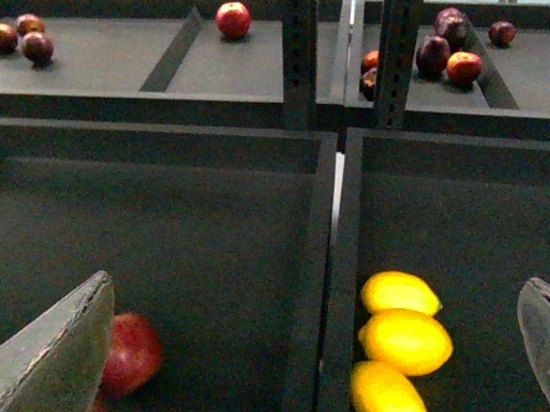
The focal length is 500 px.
20 inches forward along the gripper axis — would that still leave it short of the small yellow oval fruit near <387, 402>? -> No
How far to the side of the end effector does the small yellow oval fruit near <387, 402> lie (inches)? Use a full sentence. -> I need to move sideways to line up with the small yellow oval fruit near <387, 402>, and the move is 3.7 inches right.
Along the tool's up/down axis, how far is the small yellow oval fruit near <387, 402> from the gripper's pointing line (inches)? Use a full sentence. -> In the tool frame, the up-or-down offset from the tool line to the small yellow oval fruit near <387, 402> is 12.9 inches down.
